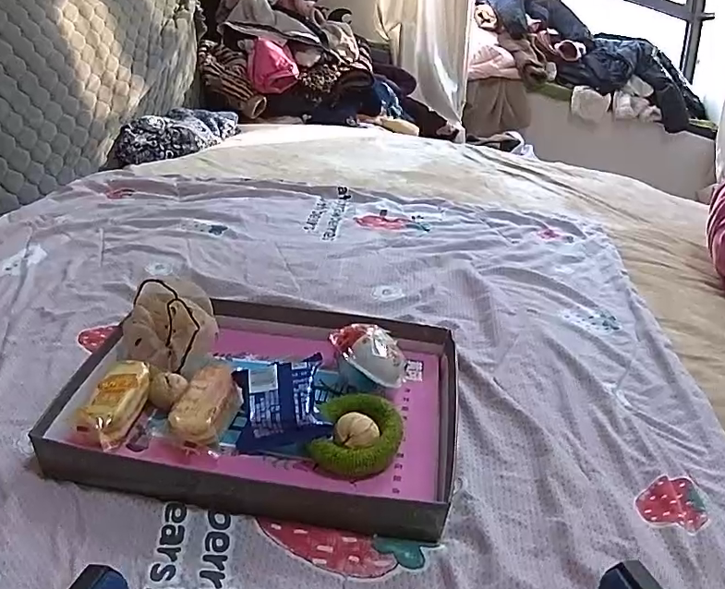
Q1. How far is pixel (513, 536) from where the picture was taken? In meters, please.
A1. 0.343 m

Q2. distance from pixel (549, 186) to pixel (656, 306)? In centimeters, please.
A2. 67.4 cm

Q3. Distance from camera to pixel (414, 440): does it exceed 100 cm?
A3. no

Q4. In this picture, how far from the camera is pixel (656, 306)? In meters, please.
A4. 0.722 m

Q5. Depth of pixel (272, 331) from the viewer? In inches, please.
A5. 21.6 in

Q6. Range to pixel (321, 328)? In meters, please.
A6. 0.546 m

